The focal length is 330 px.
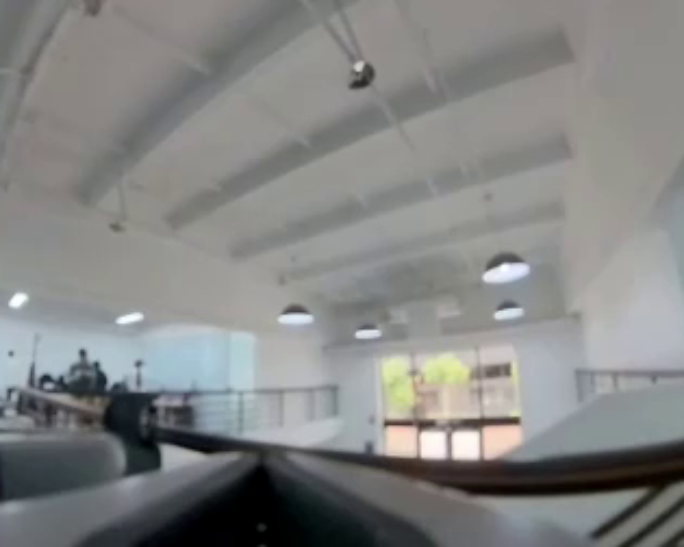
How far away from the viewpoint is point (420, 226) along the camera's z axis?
214.81 inches

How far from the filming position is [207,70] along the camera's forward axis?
7.937 feet

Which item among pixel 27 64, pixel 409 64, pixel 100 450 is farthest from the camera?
pixel 409 64

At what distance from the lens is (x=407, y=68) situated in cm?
287.9

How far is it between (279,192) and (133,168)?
6.456 ft

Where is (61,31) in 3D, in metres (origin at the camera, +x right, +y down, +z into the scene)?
(-1.731, -1.706, 1.400)

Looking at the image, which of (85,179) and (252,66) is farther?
(85,179)

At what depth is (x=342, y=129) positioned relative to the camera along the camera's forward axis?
3595mm

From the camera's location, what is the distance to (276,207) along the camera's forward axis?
15.947 feet

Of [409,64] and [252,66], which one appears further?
[409,64]

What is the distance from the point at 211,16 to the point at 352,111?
174.9cm

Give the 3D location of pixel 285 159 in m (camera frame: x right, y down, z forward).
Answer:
(-0.652, -1.409, 3.890)

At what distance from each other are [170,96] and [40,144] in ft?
5.584

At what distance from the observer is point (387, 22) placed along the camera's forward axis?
238.8 centimetres

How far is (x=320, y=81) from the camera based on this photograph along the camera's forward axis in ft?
9.648

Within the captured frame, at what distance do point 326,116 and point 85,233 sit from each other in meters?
3.634

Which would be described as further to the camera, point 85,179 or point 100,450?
point 85,179

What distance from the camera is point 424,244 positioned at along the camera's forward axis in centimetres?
566.7

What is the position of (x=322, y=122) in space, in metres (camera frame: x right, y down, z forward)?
(-0.167, -1.672, 3.506)

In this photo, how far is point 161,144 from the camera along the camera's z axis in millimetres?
2917

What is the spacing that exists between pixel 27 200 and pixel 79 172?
85.6 cm

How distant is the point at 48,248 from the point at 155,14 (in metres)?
3.363

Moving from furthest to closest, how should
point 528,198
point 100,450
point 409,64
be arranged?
point 528,198 > point 409,64 > point 100,450
